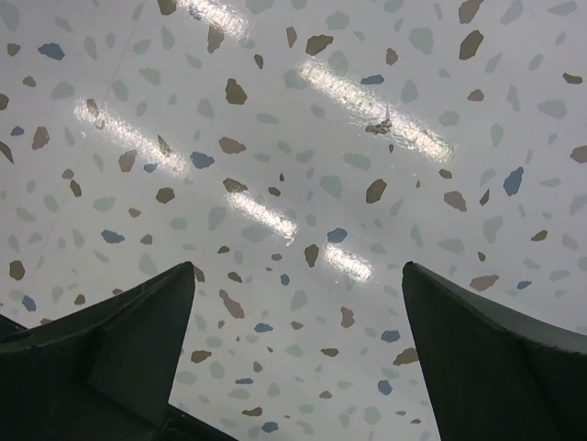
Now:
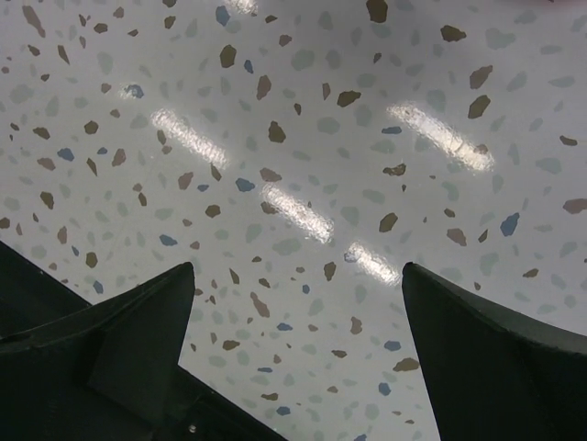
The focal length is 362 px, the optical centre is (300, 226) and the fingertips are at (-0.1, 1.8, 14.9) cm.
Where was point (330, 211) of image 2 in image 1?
[307, 184]
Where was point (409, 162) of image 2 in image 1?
[395, 116]
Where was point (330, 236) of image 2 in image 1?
[309, 213]
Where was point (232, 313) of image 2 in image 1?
[199, 318]
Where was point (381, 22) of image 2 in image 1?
out of view
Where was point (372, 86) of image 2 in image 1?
[346, 28]
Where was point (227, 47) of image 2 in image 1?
out of view
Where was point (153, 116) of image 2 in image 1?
[79, 82]
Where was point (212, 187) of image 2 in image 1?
[162, 166]
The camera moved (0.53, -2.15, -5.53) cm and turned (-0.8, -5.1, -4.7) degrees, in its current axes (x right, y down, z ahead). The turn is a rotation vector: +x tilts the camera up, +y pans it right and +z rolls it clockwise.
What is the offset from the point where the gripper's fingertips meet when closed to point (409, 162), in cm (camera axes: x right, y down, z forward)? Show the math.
Match in image 1: (395, 116)
Lens distortion: small
Corrected for the turn = (395, 116) rotated by (0.8, 5.1, 4.7) degrees = (440, 117)
Parallax in y = 117 − 162 = -45 px
Pixels from centre = 117 − 226 = -109 px
Depth = (focal length × move down − pixels from centre × move ahead) ÷ parallax = (362 × (-2.15) − (-109) × (-5.53)) ÷ (-45) = (-778.3 − 602.77) ÷ (-45) = -1381.07 ÷ (-45) = 30.7 cm
Right of the camera = (x − centre x) × depth ÷ focal length = (409 − 300) × 30.7 ÷ 362 = 9.2 cm
Down from the camera = (y − centre y) × depth ÷ focal length = (162 − 226) × 30.7 ÷ 362 = -5.4 cm
Offset = (right, down, depth) − fingertips = (9.2, -5.4, 30.7) − (-0.1, 1.8, 14.9) = (9.3, -7.2, 15.8) cm
Between the fingers? no
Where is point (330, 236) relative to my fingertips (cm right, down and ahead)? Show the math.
Match in image 1: (309, 213)
Lens distortion: small
Corrected for the turn = (309, 213) rotated by (0.8, 5.1, 4.7) degrees = (343, 210)
Parallax in y = 210 − 236 = -26 px
Pixels from centre = 210 − 226 = -16 px
Depth = (focal length × move down − pixels from centre × move ahead) ÷ parallax = (362 × (-2.15) − (-16) × (-5.53)) ÷ (-26) = (-778.3 − 88.48) ÷ (-26) = -866.78 ÷ (-26) = 33.3 cm
Right of the camera = (x − centre x) × depth ÷ focal length = (330 − 300) × 33.3 ÷ 362 = 2.8 cm
Down from the camera = (y − centre y) × depth ÷ focal length = (236 − 226) × 33.3 ÷ 362 = 0.9 cm
Offset = (right, down, depth) − fingertips = (2.8, 0.9, 33.3) − (-0.1, 1.8, 14.9) = (2.9, -0.9, 18.4) cm
Between the fingers? no
